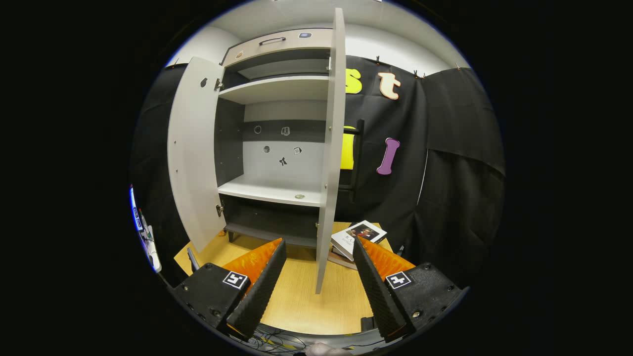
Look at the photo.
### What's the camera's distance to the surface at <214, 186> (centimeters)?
Roughly 56.5 centimeters.

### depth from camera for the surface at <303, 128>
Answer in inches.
I'd say 27.9 inches.

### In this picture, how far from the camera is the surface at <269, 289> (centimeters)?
It's 8.6 centimeters away.

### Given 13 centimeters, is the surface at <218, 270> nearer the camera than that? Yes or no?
Yes

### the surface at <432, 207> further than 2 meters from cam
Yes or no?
No

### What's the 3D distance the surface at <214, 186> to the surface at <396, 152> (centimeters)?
Best guess: 114.9 centimeters.

